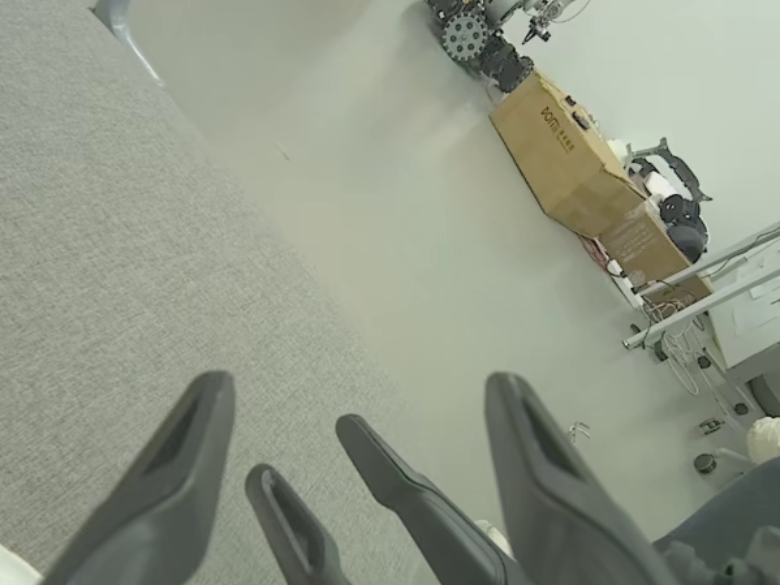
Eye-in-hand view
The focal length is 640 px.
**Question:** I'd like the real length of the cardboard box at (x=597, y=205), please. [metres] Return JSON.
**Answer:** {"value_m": 1.09}

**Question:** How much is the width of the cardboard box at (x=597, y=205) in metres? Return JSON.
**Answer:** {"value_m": 0.38}

